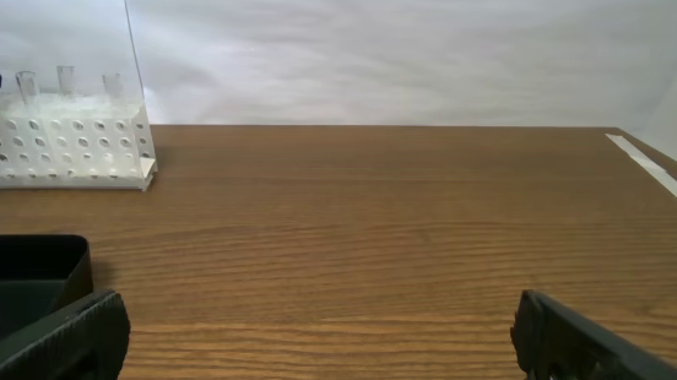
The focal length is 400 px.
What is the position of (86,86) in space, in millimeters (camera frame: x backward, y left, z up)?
(-559, 364, 149)

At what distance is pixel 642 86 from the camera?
2.160 ft

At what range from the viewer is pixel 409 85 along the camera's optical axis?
615 millimetres

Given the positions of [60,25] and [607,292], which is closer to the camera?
[607,292]

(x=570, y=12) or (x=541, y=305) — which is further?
(x=570, y=12)

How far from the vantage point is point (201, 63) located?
0.562 meters

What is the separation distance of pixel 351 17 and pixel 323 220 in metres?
0.301

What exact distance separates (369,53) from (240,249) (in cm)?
35.6

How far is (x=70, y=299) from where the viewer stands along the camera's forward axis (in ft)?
0.885

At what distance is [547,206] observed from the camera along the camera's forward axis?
47.0 cm

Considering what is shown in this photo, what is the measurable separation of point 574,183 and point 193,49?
0.539 meters

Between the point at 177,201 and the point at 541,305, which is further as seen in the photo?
the point at 177,201

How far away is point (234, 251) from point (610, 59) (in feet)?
2.063

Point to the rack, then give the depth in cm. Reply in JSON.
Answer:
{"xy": [58, 147], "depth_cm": 40.9}

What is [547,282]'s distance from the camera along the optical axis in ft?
1.188

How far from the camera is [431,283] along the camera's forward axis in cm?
35.0

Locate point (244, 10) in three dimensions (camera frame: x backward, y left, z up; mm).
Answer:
(-531, 126, 241)

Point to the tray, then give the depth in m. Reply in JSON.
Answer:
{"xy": [3, 272], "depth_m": 0.310}

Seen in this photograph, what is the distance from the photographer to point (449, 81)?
618mm
